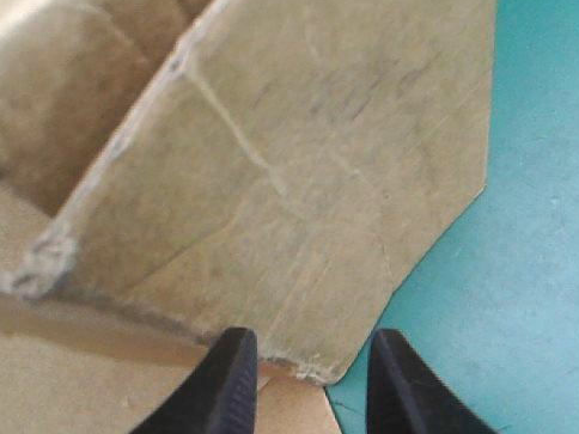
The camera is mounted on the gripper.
what is distance of the point at (386, 431) to the camera
Reply in plain English.
I'd say 9.8 centimetres.
Which one is more distant from the lens: the point at (524, 402) or the point at (310, 167)? Reply in plain English.
the point at (524, 402)
So how far away from us is the point at (87, 433) in this picture? Reply in plain English.
It's 25.2 centimetres away.
The point at (87, 433) from the point at (459, 407), distance? Reply in plain English.
~20.7 centimetres
Need depth of the point at (459, 407) from the camera. Reply in plain English.
I'd estimate 8.8 centimetres.
How far into the scene is the point at (54, 397), counting from the camera? Reply in plain English.
Looks like 26.3 centimetres.
Is the point at (365, 202) at less than 8.6 centimetres from the camera?
no
Could you work out the distance between the point at (54, 397) and the point at (310, 167)? Reply in plain English.
Around 19.6 centimetres, point to point.
